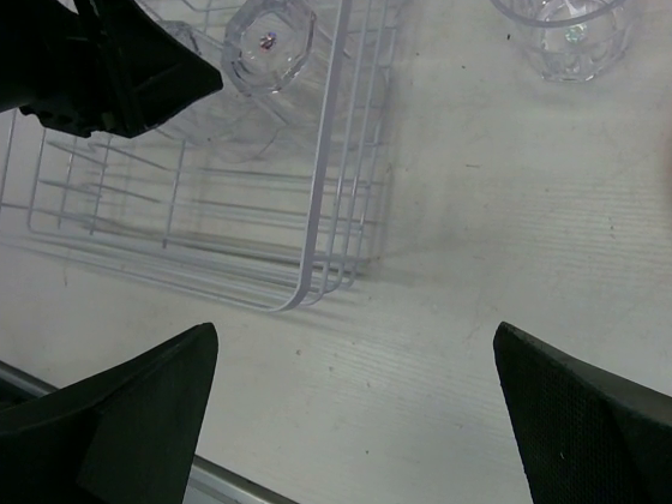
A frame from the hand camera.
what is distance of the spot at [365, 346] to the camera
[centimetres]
34.7 cm.

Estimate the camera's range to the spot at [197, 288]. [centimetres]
43.6 cm.

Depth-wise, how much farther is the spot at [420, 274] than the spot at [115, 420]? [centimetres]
24.4 cm.

